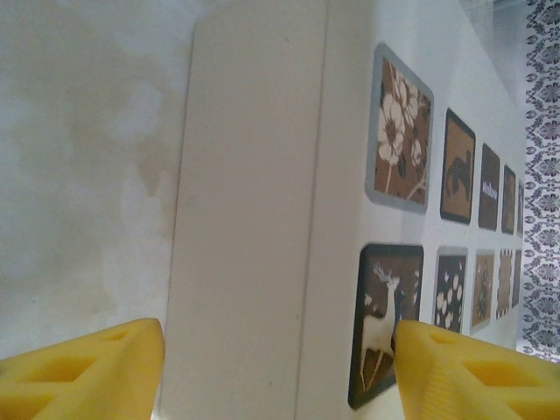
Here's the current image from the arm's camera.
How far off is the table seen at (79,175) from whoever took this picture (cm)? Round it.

Roughly 11 centimetres

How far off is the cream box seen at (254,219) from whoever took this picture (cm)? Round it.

Roughly 10 centimetres

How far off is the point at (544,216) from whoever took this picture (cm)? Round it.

Roughly 58 centimetres

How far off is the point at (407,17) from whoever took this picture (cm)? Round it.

Roughly 9 centimetres

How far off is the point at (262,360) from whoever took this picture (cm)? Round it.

Roughly 9 centimetres

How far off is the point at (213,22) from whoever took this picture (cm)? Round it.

Roughly 13 centimetres

